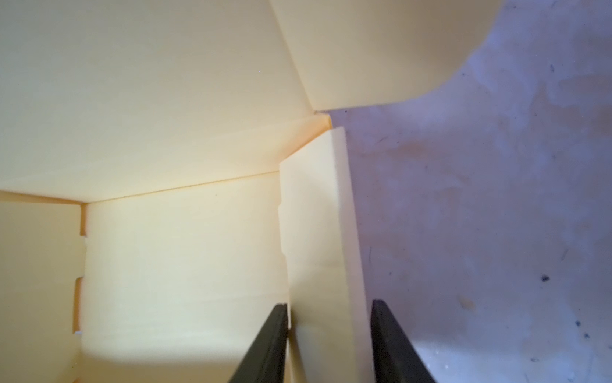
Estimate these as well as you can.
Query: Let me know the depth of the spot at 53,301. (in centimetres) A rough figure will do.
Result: I'd estimate 14 cm.
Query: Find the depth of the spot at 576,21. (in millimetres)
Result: Roughly 93 mm from the viewpoint.
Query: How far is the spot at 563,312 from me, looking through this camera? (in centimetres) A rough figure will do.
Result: About 10 cm.
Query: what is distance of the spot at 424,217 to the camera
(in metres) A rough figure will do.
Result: Looks like 0.11 m.
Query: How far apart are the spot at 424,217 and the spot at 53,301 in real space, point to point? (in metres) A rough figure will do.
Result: About 0.19 m.
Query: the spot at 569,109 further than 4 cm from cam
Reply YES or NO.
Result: YES
